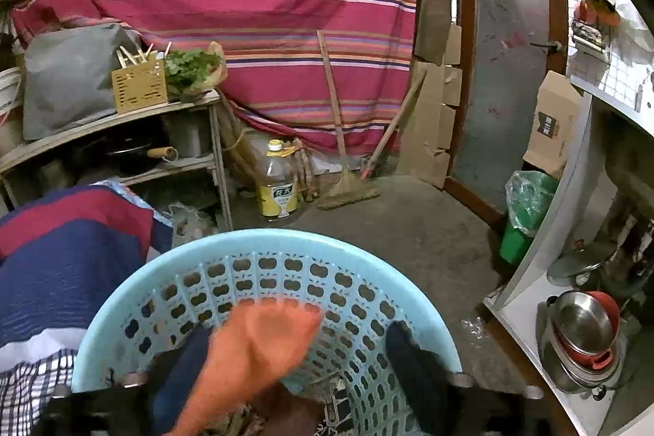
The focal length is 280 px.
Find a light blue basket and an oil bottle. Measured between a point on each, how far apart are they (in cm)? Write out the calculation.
Light blue basket: at (193, 283), depth: about 23.1 cm
Oil bottle: at (277, 194), depth: about 103.0 cm
Offset in the image plane: about 23.8 cm
Depth offset = 103.0 - 23.1 = 79.9 cm
Total distance = sqrt(offset in the image plane^2 + depth offset^2) = sqrt(23.8^2 + 79.9^2) = 83.4 cm
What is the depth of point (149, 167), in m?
0.725
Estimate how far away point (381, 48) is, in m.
1.027
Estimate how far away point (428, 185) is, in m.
1.431
